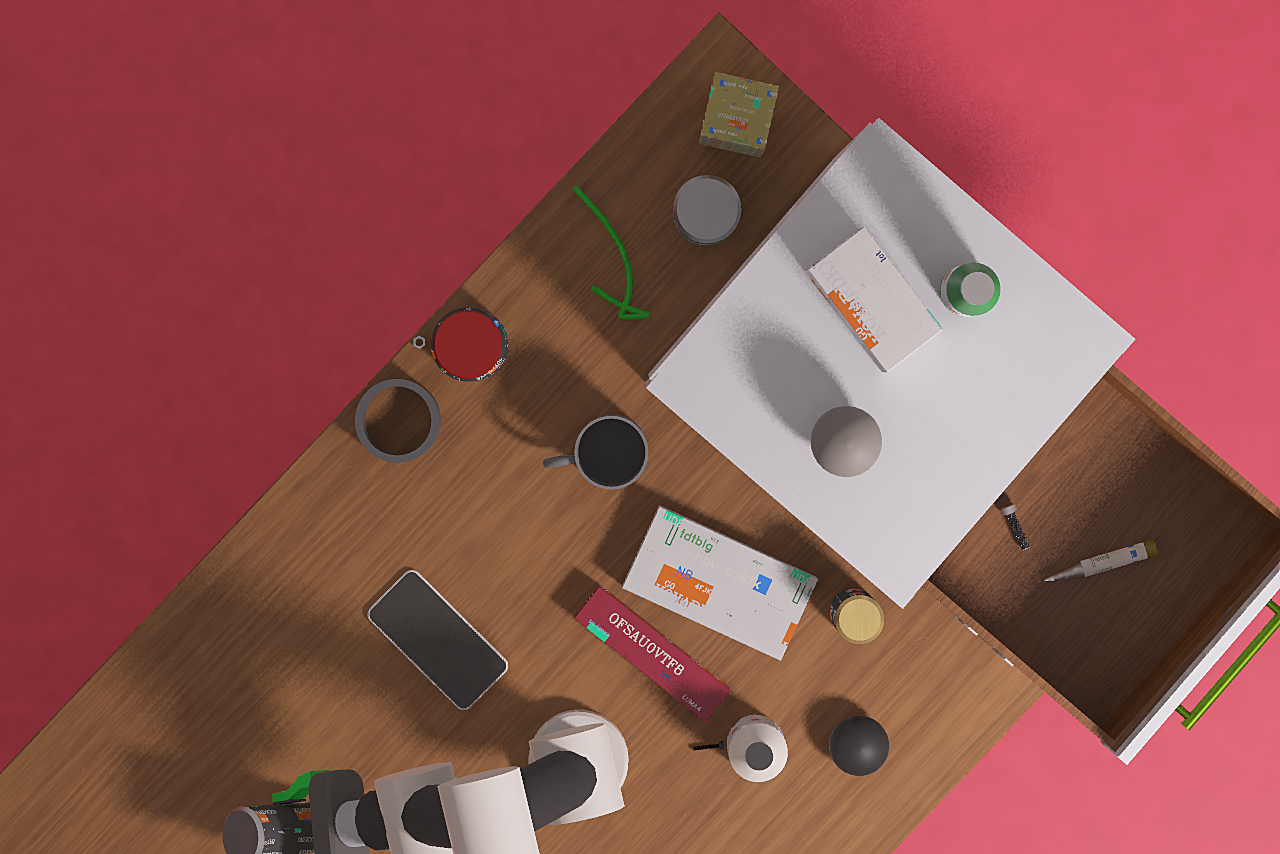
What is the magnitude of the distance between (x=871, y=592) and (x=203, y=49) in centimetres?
121.0

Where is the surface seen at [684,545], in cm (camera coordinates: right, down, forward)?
(4.9, 13.0, 440.6)

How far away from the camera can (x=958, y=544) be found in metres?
3.931

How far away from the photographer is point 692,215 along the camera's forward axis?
4334 millimetres

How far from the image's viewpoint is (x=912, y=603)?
175.28 inches

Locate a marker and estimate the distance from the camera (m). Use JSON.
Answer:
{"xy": [1109, 561], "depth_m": 3.915}

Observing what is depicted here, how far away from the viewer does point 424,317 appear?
5068 millimetres

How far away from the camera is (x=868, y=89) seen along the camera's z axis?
5.062 metres

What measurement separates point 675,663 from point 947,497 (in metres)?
0.723

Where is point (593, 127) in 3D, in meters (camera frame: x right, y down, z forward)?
(-0.059, -0.379, 5.063)

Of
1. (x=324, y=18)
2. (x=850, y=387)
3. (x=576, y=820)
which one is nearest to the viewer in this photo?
(x=850, y=387)

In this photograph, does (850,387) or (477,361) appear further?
(477,361)

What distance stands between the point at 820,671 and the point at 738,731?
15.1cm

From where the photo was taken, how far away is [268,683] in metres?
4.454

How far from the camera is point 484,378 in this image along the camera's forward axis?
4409 millimetres

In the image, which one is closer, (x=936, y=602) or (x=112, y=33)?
(x=936, y=602)

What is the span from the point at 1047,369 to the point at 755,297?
0.928ft

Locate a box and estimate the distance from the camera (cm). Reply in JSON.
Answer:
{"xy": [738, 114], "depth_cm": 427.2}

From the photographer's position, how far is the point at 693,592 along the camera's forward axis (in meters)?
4.407
